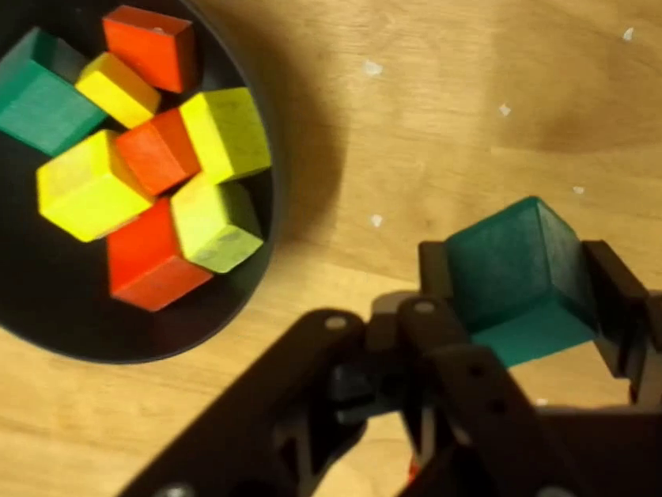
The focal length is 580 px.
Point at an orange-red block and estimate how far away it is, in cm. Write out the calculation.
Position in the image: (153, 276)
Edges: (126, 224), (172, 302)
Size in pixels = sqrt((172 - 126)**2 + (302 - 224)**2) = 91 px
Real size ~ 4.3 cm
Depth = focal length * real size / size in pixels = 580 * 4.3 / 91 = 27.4 cm
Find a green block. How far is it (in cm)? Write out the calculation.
Position in the image: (30, 104)
Edges: (14, 137), (79, 53)
Size in pixels = sqrt((79 - 14)**2 + (137 - 53)**2) = 106 px
Real size ~ 4.7 cm
Depth = focal length * real size / size in pixels = 580 * 4.7 / 106 = 25.7 cm
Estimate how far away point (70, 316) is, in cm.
28.3
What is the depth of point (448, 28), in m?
0.255
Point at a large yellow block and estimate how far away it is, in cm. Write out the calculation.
Position in the image: (93, 199)
Edges: (43, 215), (127, 168)
Size in pixels = sqrt((127 - 43)**2 + (215 - 168)**2) = 96 px
Real size ~ 4.6 cm
Depth = focal length * real size / size in pixels = 580 * 4.6 / 96 = 27.8 cm
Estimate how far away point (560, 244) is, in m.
0.154
